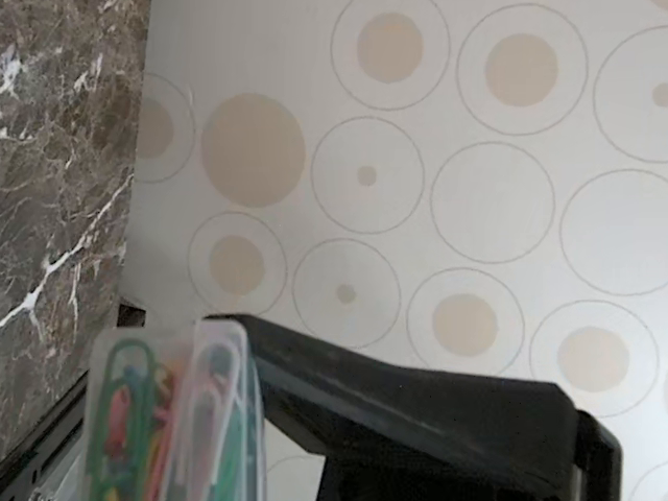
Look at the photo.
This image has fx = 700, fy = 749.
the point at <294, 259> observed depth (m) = 0.694
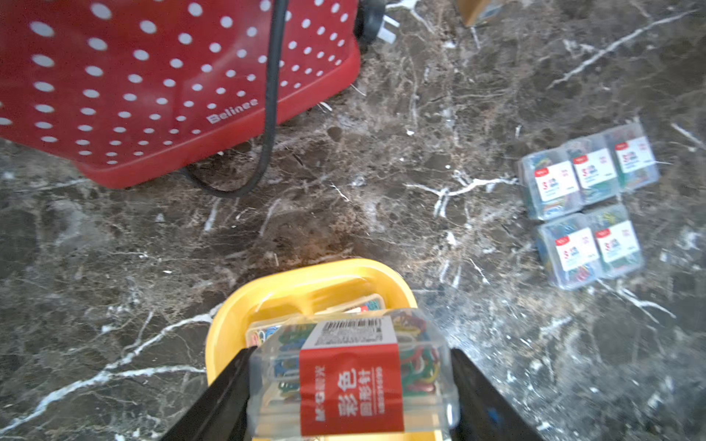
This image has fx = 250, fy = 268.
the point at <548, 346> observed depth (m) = 0.281
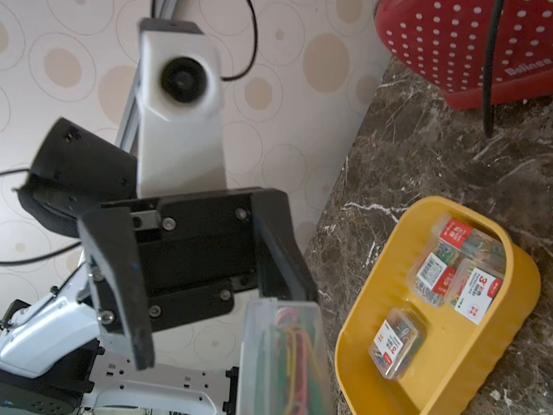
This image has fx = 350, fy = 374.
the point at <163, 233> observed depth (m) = 0.186
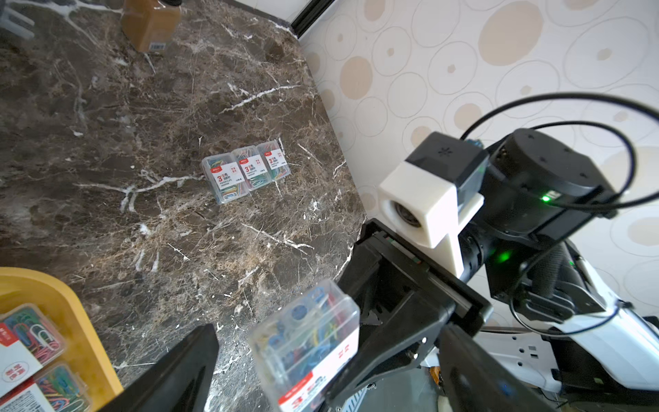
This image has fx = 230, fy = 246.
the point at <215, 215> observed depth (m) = 0.360
